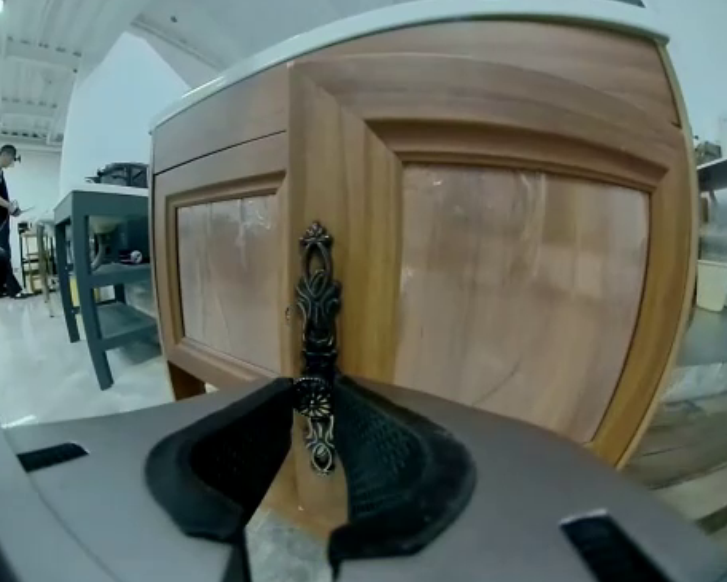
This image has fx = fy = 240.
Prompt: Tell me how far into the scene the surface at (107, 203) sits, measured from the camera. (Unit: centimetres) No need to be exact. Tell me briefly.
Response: The surface at (107, 203) is at a depth of 52 centimetres.

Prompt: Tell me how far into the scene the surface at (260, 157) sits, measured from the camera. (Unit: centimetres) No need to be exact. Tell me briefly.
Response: The distance from the camera to the surface at (260, 157) is 18 centimetres.

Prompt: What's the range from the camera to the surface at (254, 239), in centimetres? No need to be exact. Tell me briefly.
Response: In this image, the depth of the surface at (254, 239) is roughly 21 centimetres.

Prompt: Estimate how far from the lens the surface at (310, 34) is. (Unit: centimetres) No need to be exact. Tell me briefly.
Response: In camera coordinates, the surface at (310, 34) has a depth of 14 centimetres.

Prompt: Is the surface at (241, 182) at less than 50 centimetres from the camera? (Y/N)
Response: Y

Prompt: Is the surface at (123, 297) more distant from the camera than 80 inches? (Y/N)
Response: N

